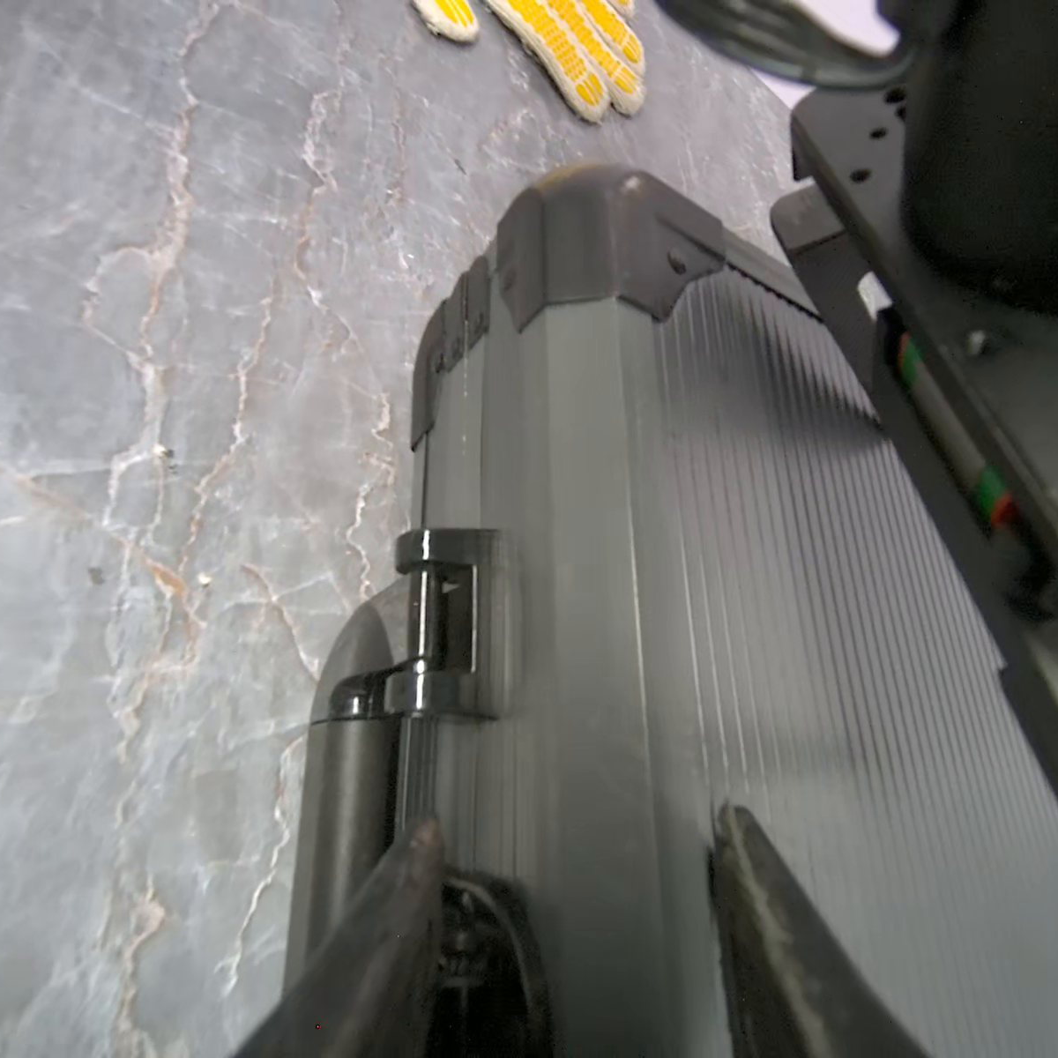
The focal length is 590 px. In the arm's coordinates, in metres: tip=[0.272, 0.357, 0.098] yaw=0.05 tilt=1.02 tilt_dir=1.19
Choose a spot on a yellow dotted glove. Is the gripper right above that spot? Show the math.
Yellow dotted glove: pixel (577, 34)
Where the gripper would land: (572, 855)
Offset right in the picture ≈ 0.049 m
Offset up in the picture ≈ 0.363 m
Picture right, in the arm's axes = (cos(yaw), sin(yaw)) = (cos(0.05), sin(0.05)) = (0.999, 0.050)
Picture up, in the arm's axes = (-sin(yaw), cos(yaw)) = (-0.050, 0.999)
Move = offset right × picture right + offset up × picture up = 0.049 × (0.999, 0.050) + 0.363 × (-0.050, 0.999) = (0.031, 0.365) m
Goal = tip + move = (0.272, 0.357) + (0.031, 0.365) = (0.303, 0.722) m
Distance to move = √(0.031² + 0.365²) = 0.366 m
Lined up (within 0.02 m)? 0.366 ≥ 0.02, so no
